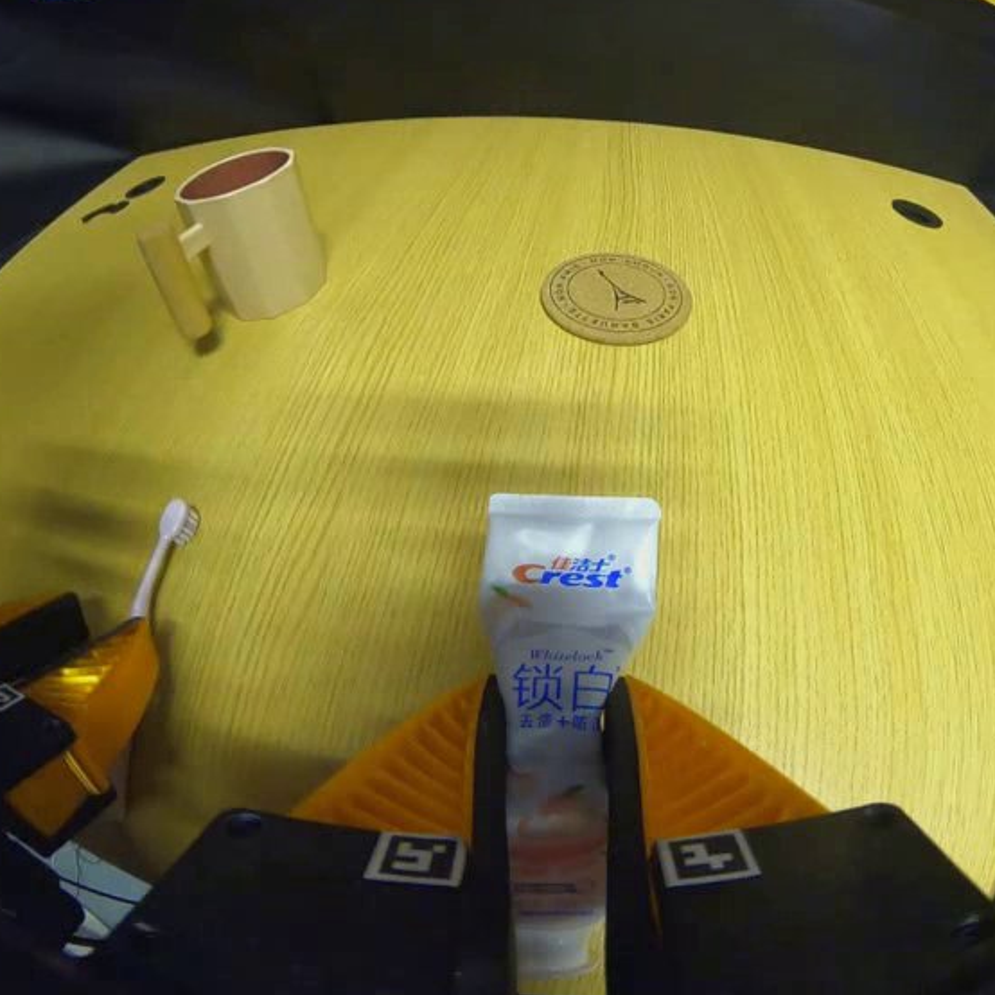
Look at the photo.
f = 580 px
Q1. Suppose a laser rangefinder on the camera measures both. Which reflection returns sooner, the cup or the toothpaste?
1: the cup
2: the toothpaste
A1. 2

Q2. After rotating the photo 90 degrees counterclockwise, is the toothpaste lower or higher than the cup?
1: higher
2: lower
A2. 1

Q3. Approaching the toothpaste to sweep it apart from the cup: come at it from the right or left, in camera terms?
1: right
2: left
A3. 2

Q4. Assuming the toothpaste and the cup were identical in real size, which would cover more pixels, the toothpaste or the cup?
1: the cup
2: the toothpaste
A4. 2

